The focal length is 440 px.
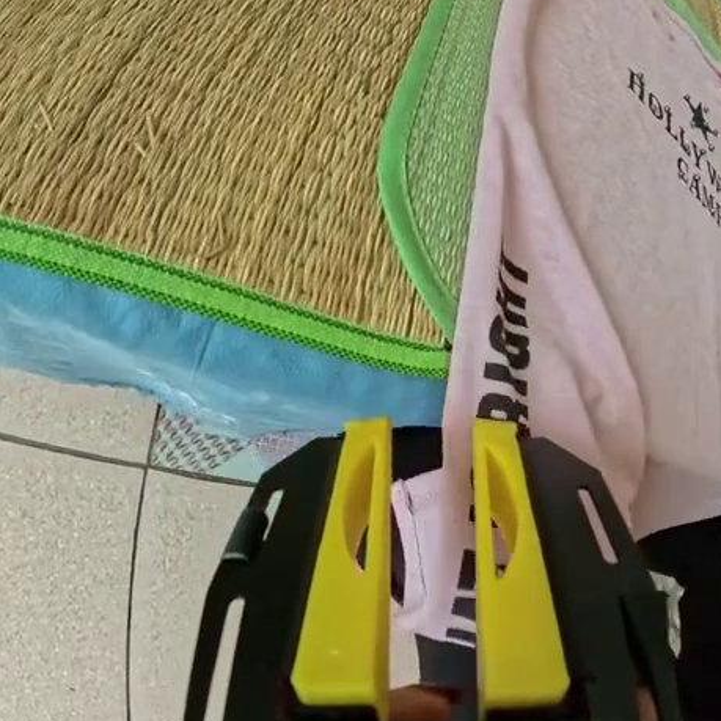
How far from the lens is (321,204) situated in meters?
0.223

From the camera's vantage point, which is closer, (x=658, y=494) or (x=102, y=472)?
(x=658, y=494)

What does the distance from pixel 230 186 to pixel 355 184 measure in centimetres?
6.6

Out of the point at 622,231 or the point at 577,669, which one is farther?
the point at 622,231

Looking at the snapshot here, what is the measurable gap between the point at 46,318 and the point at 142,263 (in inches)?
2.37

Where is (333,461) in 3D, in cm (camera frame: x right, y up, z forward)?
(-0.7, -2.4, 10.3)

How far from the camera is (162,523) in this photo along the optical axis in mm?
712

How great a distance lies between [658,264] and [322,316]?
0.317 metres

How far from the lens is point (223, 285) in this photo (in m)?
0.200

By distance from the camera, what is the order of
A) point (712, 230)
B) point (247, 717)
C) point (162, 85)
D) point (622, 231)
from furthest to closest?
1. point (712, 230)
2. point (622, 231)
3. point (162, 85)
4. point (247, 717)

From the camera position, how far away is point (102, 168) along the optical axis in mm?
183

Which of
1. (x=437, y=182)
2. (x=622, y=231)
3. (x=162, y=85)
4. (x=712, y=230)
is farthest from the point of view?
(x=712, y=230)

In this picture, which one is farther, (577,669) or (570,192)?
(570,192)

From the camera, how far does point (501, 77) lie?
0.924ft

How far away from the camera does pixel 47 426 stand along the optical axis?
0.663 metres

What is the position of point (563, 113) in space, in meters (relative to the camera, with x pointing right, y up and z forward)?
(0.154, 0.209, 0.310)

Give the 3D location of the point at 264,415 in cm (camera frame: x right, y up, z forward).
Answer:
(-6.3, -3.4, 28.6)

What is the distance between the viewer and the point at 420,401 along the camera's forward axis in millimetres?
247

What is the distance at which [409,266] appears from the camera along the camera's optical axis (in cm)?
23.0

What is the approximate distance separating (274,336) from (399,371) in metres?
0.065

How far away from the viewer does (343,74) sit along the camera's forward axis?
24.0 cm

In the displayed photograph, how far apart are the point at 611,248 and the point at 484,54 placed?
18.1 centimetres

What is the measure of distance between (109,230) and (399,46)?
214mm
